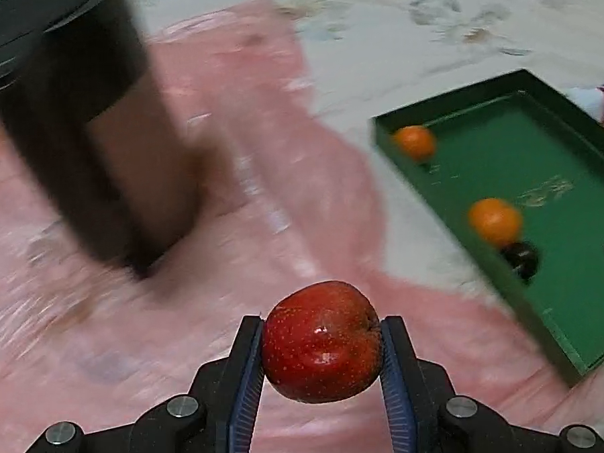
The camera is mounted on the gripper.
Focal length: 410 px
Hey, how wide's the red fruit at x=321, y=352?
~1.2 in
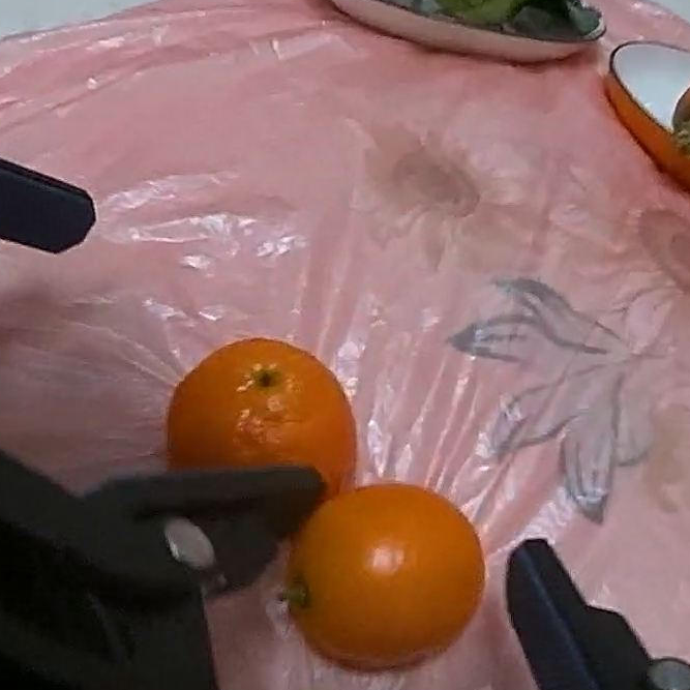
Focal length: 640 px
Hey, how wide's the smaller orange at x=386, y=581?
~1.6 in
